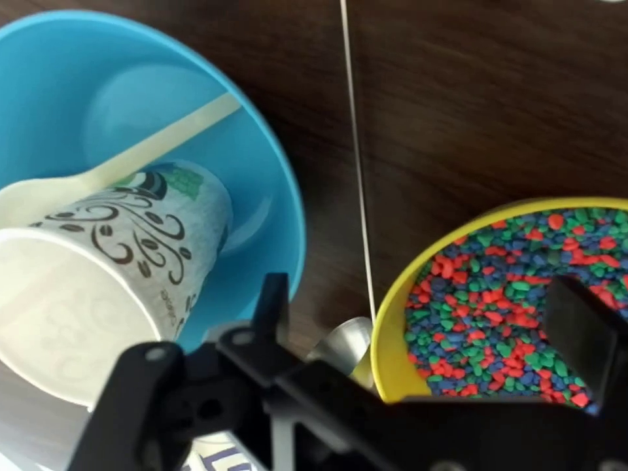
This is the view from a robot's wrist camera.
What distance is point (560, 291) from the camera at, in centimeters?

14.7 cm.

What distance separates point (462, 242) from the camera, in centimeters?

22.7 cm.

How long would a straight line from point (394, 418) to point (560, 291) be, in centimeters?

9.3 cm.

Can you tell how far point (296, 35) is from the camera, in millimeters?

237 mm.

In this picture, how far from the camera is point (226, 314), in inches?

11.0 in.

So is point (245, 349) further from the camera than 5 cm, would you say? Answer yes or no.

Yes.

